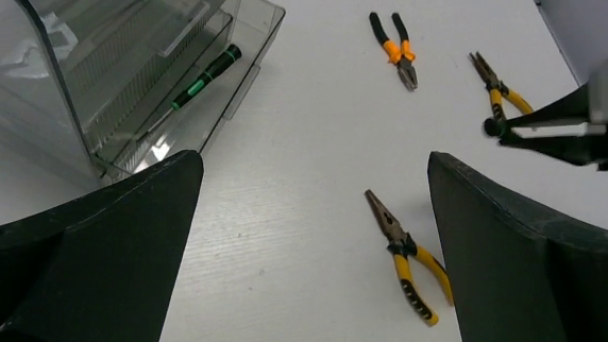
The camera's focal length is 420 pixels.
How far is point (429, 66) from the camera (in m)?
0.66
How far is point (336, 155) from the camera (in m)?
0.53
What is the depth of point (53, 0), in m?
0.37
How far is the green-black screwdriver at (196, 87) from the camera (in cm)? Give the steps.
Physical size ≈ 14.4 cm
Endpoints: (138, 141), (238, 48)
Size in pixels = √((238 - 138)² + (141 - 48)²) = 137 px
Distance from the camera = focal length × physical size / size in pixels = 420 × 14.4 / 137 = 44.1 cm
